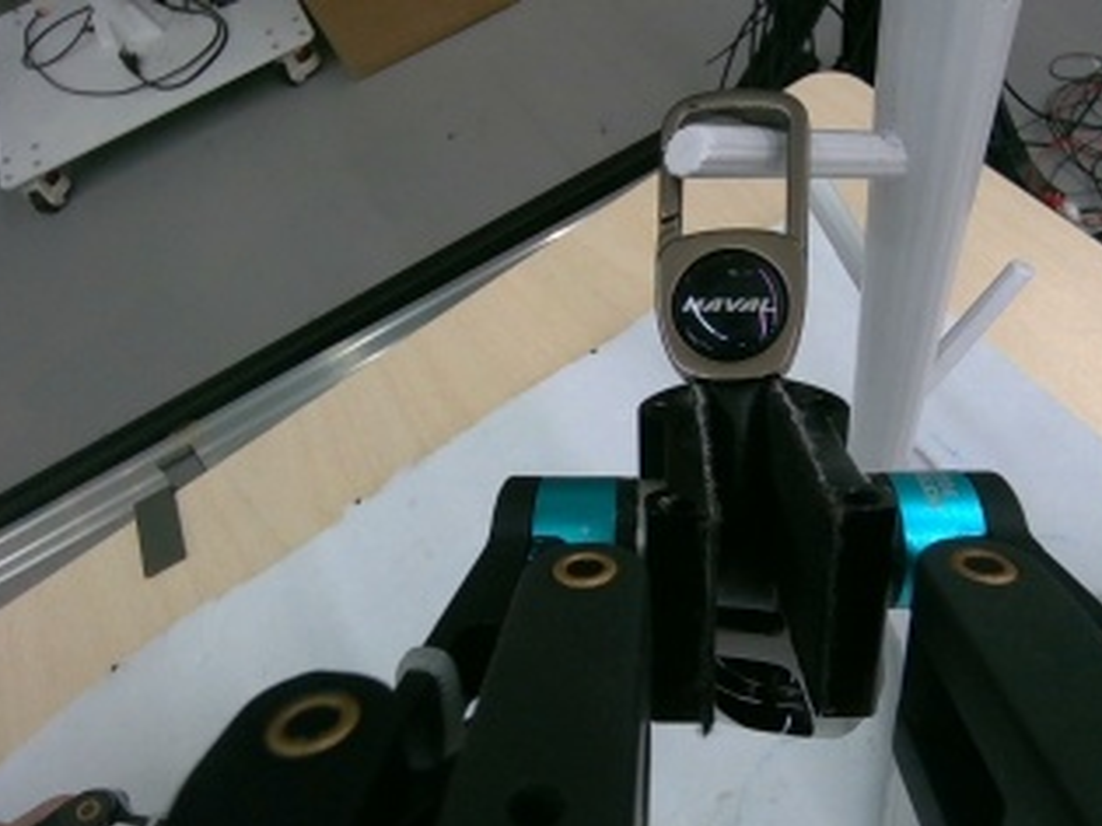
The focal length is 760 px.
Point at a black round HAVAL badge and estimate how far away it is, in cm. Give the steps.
Location: (732, 288)
Opposite edges: (673, 304), (785, 304)
Apparent size = 785 - 673 = 112 px
True size ≈ 1.6 cm
Distance from the camera = focal length × true size / apparent size = 760 × 1.6 / 112 = 10.9 cm
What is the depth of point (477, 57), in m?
1.583
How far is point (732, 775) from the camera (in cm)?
26.4
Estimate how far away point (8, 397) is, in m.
1.354
